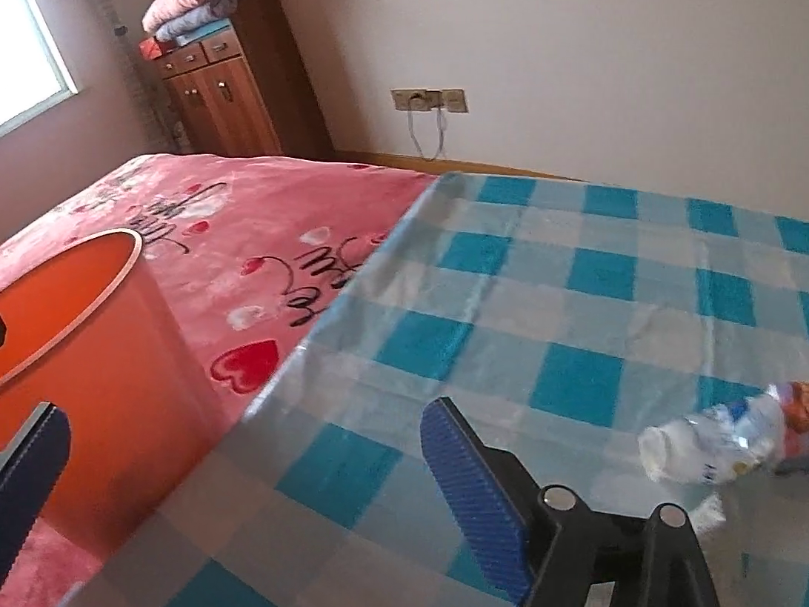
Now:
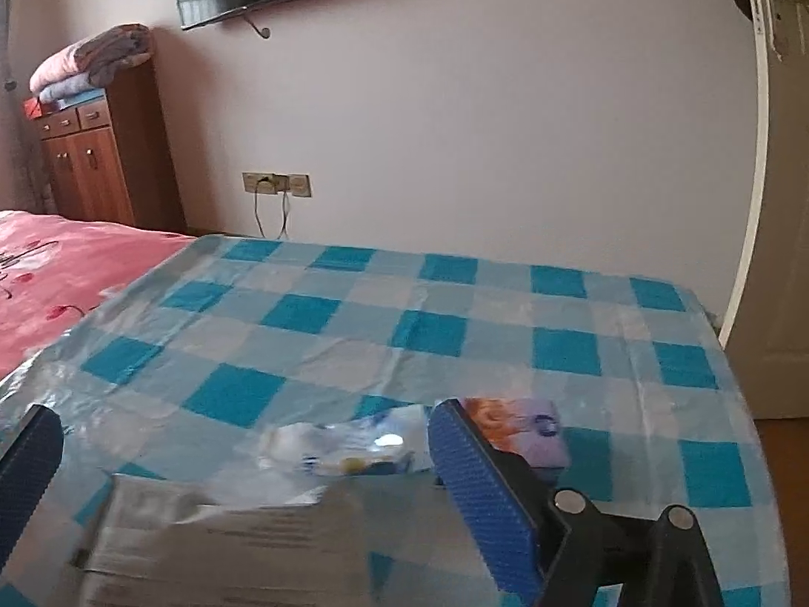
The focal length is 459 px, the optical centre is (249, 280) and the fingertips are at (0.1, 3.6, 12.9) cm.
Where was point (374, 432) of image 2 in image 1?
[739, 428]
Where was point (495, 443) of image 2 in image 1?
out of view
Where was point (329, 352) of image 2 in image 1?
[651, 324]
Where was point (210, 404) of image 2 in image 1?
[559, 399]
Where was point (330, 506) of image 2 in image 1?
[731, 519]
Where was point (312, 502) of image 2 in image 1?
[721, 517]
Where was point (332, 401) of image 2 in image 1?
[675, 386]
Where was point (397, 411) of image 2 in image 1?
[754, 403]
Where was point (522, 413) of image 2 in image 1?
out of view
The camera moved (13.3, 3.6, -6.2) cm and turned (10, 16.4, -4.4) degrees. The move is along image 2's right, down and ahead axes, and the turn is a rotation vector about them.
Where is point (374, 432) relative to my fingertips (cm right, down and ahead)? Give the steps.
Same point in image 1: (739, 428)
Lens distortion: too large to triangulate
Depth by eye ≈ 21.9 cm
Right of the camera ≈ 6.4 cm
Down from the camera ≈ 7.8 cm
From the fingertips = (right, down, depth) - fingertips = (6.4, 7.8, 21.9) - (0.1, 3.6, 12.9) = (6.3, 4.2, 9.0) cm
Between the fingers? no
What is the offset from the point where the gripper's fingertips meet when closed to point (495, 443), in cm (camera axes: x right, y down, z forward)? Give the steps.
Same point in image 1: out of view, so can't triangulate
Depth by eye ≈ 19.4 cm
Right of the camera ≈ 12.3 cm
Down from the camera ≈ 8.2 cm
From the fingertips = (right, down, depth) - fingertips = (12.3, 8.2, 19.4) - (0.1, 3.6, 12.9) = (12.2, 4.6, 6.5) cm
Between the fingers? no
